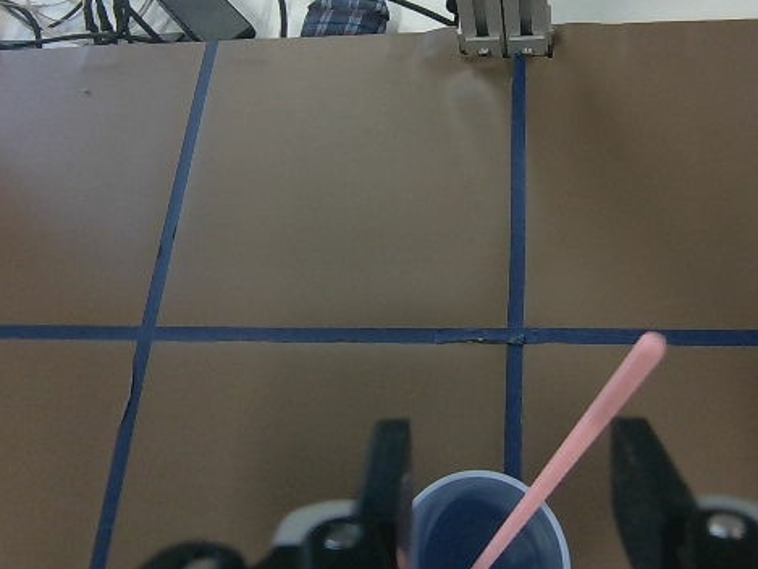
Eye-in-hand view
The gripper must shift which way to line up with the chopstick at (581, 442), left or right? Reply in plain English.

Right, that's it.

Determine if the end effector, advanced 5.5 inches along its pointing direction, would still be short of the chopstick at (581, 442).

nope

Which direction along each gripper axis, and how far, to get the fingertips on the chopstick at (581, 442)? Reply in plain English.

Shift 1.0 inches right, 1.0 inches down and 2.4 inches forward.

